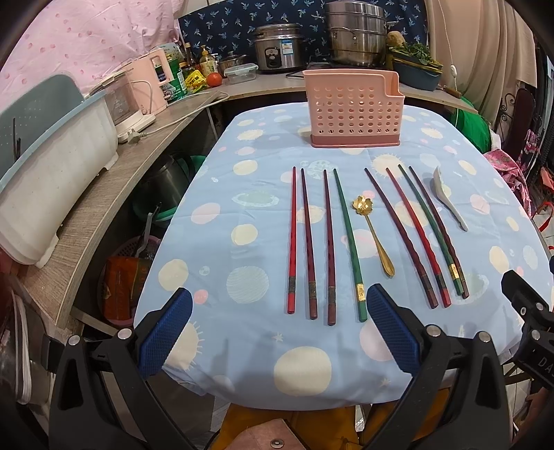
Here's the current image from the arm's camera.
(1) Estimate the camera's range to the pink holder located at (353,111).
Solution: About 319 millimeters
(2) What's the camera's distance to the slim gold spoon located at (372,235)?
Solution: About 243 millimeters
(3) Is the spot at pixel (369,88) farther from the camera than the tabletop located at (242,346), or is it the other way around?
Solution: The spot at pixel (369,88)
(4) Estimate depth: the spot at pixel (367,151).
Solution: About 355 millimeters
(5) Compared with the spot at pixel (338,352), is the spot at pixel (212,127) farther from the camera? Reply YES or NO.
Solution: YES
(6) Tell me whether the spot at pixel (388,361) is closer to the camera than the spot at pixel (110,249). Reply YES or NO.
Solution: YES
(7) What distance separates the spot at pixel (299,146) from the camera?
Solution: About 399 millimeters
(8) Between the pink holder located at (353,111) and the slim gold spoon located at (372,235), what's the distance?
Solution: About 227 millimeters
